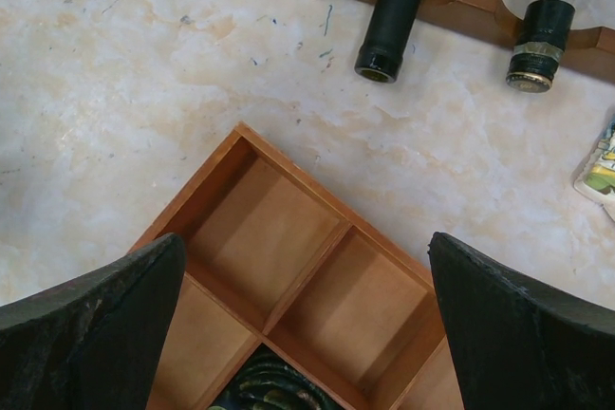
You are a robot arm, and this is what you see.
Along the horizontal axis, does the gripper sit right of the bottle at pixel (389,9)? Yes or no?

no

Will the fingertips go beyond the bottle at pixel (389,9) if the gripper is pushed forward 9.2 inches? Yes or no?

yes

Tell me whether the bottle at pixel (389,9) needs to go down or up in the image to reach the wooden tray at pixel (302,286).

down

